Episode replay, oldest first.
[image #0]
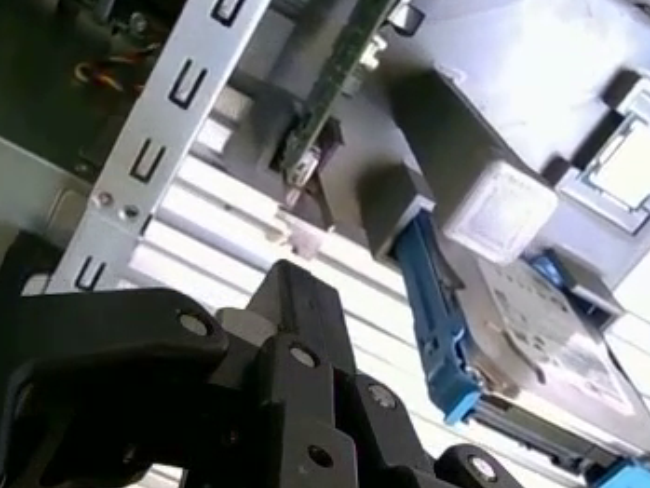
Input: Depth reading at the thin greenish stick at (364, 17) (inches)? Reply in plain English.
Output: The scene depth at the thin greenish stick at (364, 17) is 11.3 inches.
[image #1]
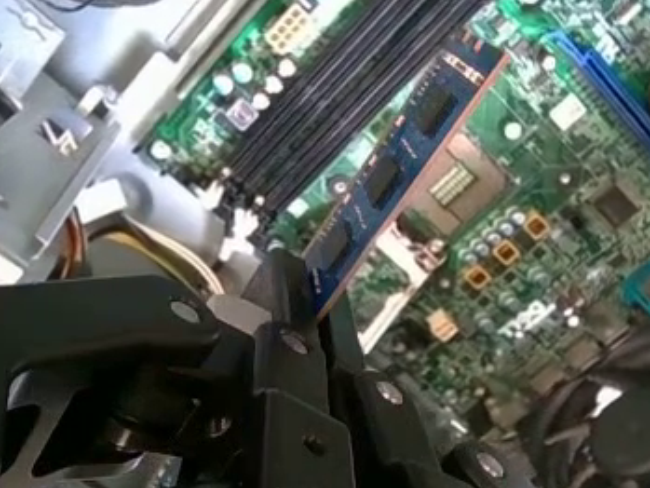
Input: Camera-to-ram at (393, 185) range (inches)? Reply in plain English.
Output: Looking through the camera, the ram at (393, 185) is about 5.4 inches away.
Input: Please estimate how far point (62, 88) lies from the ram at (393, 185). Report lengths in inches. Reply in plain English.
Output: A string stretched from point (62, 88) to the ram at (393, 185) would measure 9.7 inches.
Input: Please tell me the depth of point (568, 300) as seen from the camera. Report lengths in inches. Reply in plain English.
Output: Judging by eye, point (568, 300) is 15.1 inches from the camera.
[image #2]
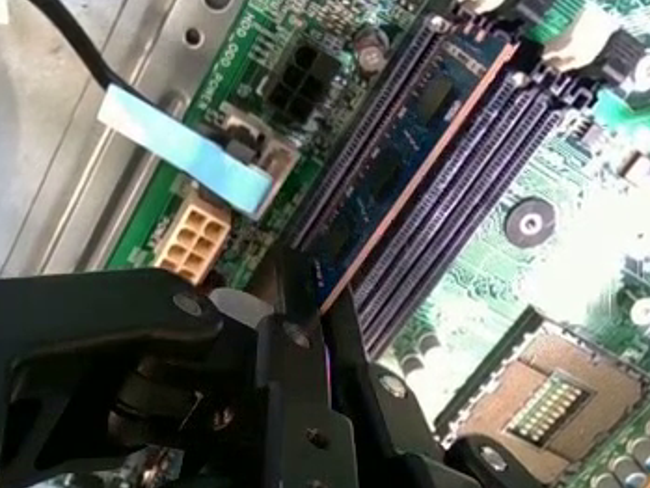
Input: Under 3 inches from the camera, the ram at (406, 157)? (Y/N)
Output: N
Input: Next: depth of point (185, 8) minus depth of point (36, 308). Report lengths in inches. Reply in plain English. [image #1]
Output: Point (185, 8) is more remote from the camera than point (36, 308) by 9.4 inches.
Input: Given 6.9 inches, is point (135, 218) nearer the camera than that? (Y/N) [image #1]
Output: N
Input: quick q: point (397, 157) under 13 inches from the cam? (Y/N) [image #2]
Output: Y
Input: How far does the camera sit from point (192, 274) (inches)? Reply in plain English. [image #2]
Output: The camera is separated from point (192, 274) by 6.3 inches.
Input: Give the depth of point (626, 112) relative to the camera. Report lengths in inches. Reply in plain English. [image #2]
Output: The camera sees point (626, 112) at a depth of 6.6 inches.
